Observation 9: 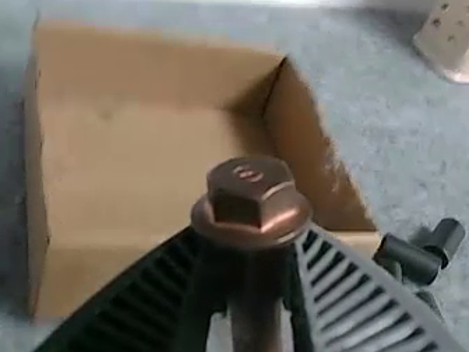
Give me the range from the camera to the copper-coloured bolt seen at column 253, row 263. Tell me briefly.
113 millimeters.
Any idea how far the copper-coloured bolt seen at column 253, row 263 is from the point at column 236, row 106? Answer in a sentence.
I'd say 308 millimeters.
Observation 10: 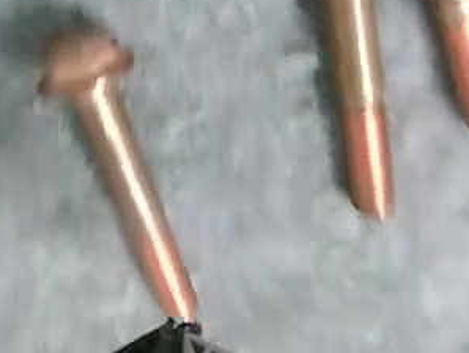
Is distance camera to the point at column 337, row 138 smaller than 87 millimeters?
No.
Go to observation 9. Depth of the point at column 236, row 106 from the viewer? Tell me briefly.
Somewhere near 414 millimeters.
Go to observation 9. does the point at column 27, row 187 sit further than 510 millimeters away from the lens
No.
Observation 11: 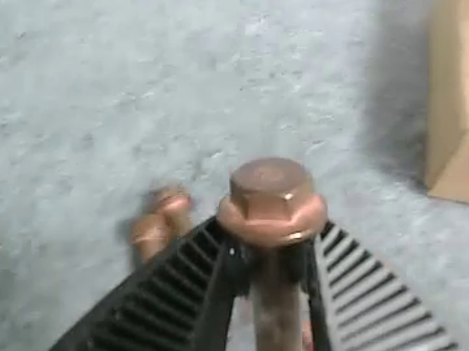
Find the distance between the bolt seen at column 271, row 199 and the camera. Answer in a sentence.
It's about 111 millimeters away.
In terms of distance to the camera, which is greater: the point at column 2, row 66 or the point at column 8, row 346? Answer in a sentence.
The more distant is the point at column 2, row 66.
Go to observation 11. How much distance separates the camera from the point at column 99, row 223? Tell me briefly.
284 millimeters or so.
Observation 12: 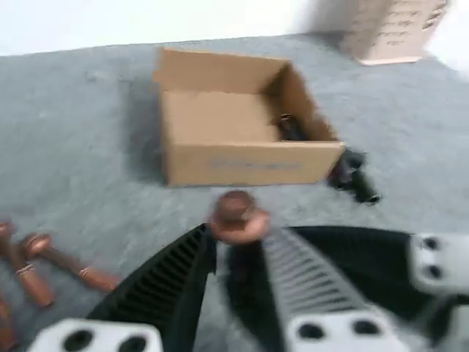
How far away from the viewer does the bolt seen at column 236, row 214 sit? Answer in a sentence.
It's about 108 millimeters away.
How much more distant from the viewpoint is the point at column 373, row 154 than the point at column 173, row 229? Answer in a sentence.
Depth difference is 113 millimeters.
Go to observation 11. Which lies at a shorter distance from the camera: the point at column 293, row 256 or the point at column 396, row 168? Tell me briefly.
The point at column 293, row 256, I think.
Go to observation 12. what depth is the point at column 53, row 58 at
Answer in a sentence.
It's 384 millimeters away.
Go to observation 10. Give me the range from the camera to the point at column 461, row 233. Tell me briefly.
167 millimeters, roughly.
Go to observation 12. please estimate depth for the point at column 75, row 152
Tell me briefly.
About 300 millimeters.
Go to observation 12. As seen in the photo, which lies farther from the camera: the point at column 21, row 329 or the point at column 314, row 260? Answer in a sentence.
My answer is the point at column 21, row 329.
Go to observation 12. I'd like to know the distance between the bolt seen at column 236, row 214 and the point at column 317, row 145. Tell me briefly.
About 193 millimeters, straight-line.
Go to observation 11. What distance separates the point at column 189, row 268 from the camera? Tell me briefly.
112 millimeters, roughly.
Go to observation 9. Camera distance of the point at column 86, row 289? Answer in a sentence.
It's roughly 274 millimeters from the lens.
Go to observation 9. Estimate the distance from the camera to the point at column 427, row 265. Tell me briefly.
Estimated at 353 millimeters.
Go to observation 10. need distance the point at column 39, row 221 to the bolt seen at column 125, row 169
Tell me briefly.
approx 27 millimeters
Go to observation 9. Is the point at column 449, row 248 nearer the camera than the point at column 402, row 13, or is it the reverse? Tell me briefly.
Going with the point at column 449, row 248.
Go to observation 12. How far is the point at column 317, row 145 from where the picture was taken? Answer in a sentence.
Its depth is about 283 millimeters.
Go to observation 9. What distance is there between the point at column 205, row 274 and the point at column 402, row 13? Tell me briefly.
Straight line: 575 millimeters.
